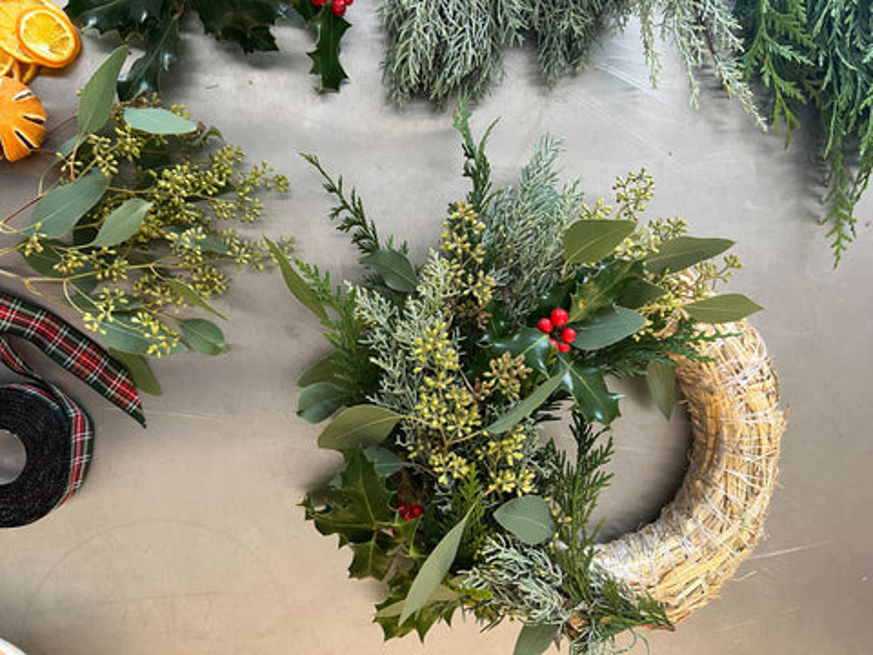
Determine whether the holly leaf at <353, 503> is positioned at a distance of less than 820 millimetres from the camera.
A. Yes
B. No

A

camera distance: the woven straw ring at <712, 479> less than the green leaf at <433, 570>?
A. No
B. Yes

A

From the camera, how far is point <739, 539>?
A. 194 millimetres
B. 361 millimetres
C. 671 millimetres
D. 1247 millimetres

C

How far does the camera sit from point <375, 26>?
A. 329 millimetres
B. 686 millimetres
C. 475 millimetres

B

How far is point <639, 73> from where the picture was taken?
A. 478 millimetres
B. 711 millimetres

B

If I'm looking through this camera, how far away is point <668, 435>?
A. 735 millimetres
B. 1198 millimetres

A

